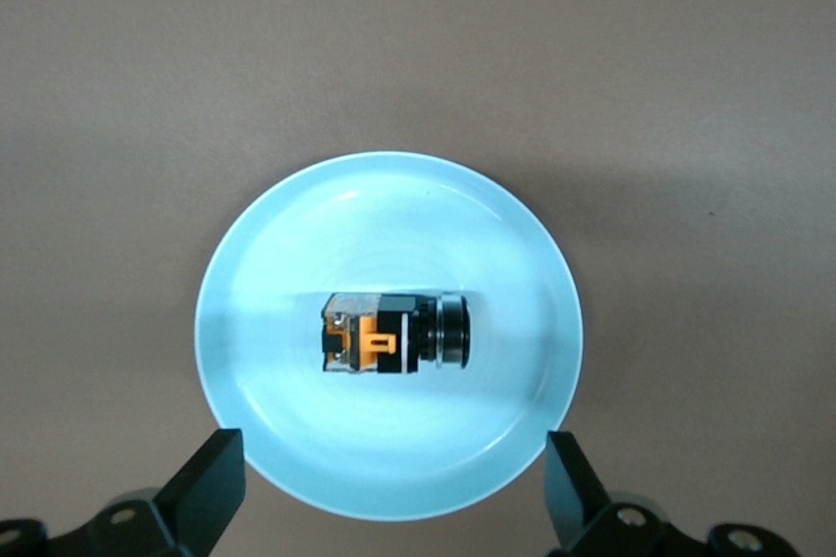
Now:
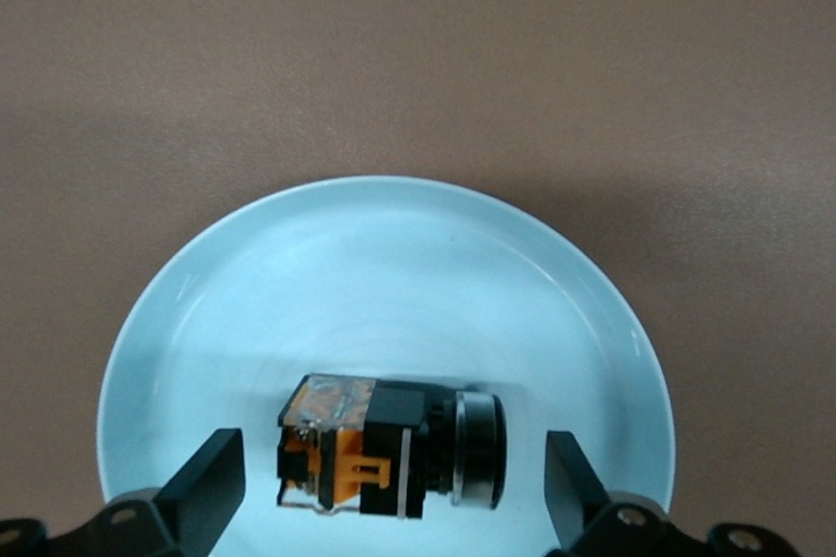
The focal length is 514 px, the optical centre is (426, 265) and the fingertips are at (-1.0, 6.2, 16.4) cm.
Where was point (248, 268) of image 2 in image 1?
[290, 221]
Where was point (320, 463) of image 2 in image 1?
[350, 341]
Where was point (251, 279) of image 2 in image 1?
[292, 228]
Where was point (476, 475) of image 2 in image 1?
[451, 345]
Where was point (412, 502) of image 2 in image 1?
[411, 361]
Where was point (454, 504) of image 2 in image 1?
[438, 367]
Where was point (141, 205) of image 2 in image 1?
[211, 182]
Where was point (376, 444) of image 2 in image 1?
[386, 325]
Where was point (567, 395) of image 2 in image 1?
[514, 300]
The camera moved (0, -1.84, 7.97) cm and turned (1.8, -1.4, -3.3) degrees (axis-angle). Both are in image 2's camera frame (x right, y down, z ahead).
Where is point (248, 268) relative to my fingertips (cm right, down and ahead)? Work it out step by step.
Same point in image 1: (290, 221)
Lens distortion: small
With the camera's turn undone = (290, 221) rotated by (-1.8, 1.4, 3.3) degrees = (306, 230)
Parallax in x = 306 - 248 = 58 px
Pixels from centre = 306 - 426 = -120 px
Depth = (focal length * move right - pixels from centre * move ahead) / parallax = (514 * 0 - (-120) * 7.97) / 58 = (0 - (-956.4)) / 58 = 956.4 / 58 = 16.5 cm
Right of the camera = (x - centre x) * depth / focal length = (248 - 426) * 16.5 / 514 = -5.7 cm
Down from the camera = (y - centre y) * depth / focal length = (268 - 265) * 16.5 / 514 = 0.1 cm
From the fingertips = (right, down, depth) - fingertips = (-5.7, 0.1, 16.5) - (-1.0, 6.2, 16.4) = (-4.7, -6.1, 0.1) cm
Between the fingers? no
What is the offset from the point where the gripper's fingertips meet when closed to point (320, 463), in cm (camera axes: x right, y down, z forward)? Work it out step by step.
Same point in image 1: (350, 341)
Lens distortion: small
With the camera's turn undone = (350, 341) rotated by (-1.8, 1.4, 3.3) degrees = (358, 353)
Parallax in y = 353 - 463 = -110 px
Pixels from centre = 353 - 265 = 88 px
Depth = (focal length * move down - pixels from centre * move ahead) / parallax = (514 * (-1.84) - 88 * 7.97) / (-110) = (-945.76 - 701.36) / (-110) = -1647.12 / (-110) = 15.0 cm
Right of the camera = (x - centre x) * depth / focal length = (320 - 426) * 15.0 / 514 = -3.1 cm
Down from the camera = (y - centre y) * depth / focal length = (463 - 265) * 15.0 / 514 = 5.8 cm
From the fingertips = (right, down, depth) - fingertips = (-3.1, 5.8, 15.0) - (-1.0, 6.2, 16.4) = (-2.1, -0.4, -1.4) cm
Between the fingers? maybe
